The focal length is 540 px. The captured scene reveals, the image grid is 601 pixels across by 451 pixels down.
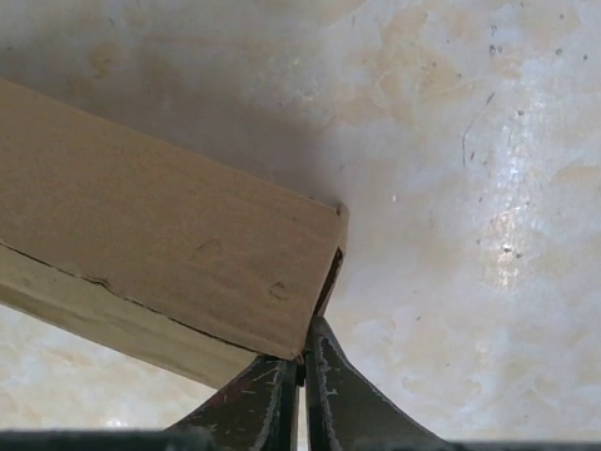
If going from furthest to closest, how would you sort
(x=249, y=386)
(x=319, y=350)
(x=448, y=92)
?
1. (x=448, y=92)
2. (x=319, y=350)
3. (x=249, y=386)

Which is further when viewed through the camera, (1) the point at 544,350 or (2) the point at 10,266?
(1) the point at 544,350

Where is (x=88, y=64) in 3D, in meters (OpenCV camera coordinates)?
(-0.089, -0.068, 0.234)

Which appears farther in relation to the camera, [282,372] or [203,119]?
[203,119]

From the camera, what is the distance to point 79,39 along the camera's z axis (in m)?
0.232

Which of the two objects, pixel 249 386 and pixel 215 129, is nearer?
pixel 249 386

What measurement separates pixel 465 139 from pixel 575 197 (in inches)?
2.02

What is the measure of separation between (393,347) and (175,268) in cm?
14.9

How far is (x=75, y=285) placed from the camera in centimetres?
12.4

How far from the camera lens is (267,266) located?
5.04 inches

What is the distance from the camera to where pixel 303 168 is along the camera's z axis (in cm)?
23.2

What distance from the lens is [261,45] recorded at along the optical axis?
222 mm

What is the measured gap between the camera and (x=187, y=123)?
0.234 m

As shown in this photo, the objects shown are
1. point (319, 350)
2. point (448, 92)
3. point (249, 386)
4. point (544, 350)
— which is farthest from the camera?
point (544, 350)

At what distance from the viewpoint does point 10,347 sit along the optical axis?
275 mm

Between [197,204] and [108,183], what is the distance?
0.072ft

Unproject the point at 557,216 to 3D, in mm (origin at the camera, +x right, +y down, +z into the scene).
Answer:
(107, -4, 221)

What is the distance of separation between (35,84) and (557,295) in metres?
0.243

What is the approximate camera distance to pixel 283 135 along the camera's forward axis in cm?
22.9

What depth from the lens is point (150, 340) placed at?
13.6cm

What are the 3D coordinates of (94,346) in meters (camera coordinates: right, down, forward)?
(-0.102, 0.060, 0.269)

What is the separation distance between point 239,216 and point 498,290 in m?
0.144

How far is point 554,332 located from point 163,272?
184 mm
